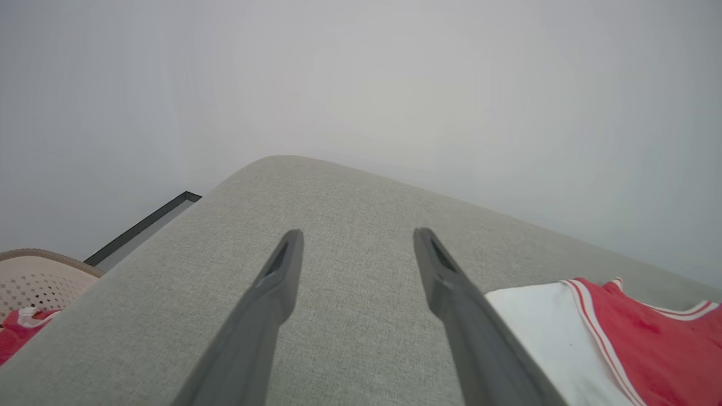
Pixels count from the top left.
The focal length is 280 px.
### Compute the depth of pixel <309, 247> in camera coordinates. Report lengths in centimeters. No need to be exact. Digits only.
28

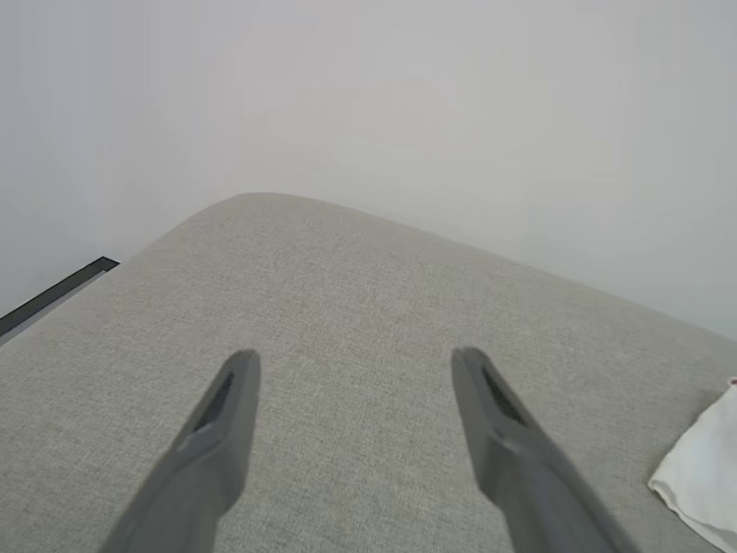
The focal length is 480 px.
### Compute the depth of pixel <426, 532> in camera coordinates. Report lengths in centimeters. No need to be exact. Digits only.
21

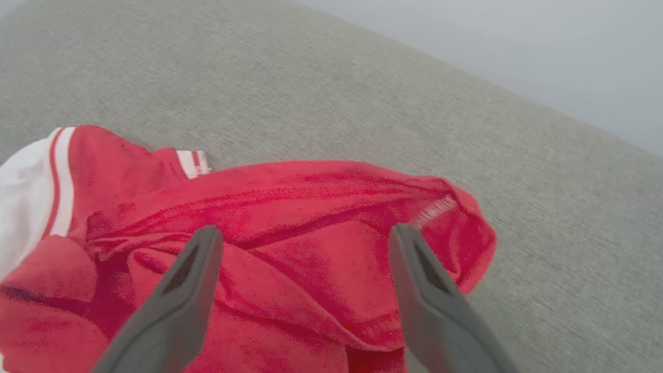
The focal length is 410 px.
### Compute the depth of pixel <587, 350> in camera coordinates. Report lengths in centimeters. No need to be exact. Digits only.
22

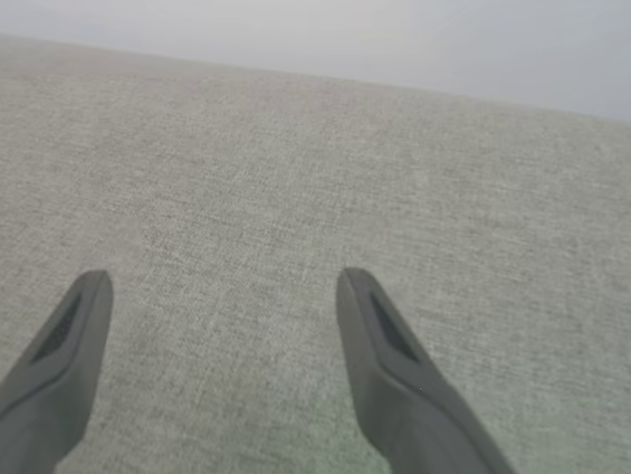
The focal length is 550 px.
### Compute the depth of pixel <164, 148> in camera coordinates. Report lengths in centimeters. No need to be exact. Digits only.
21

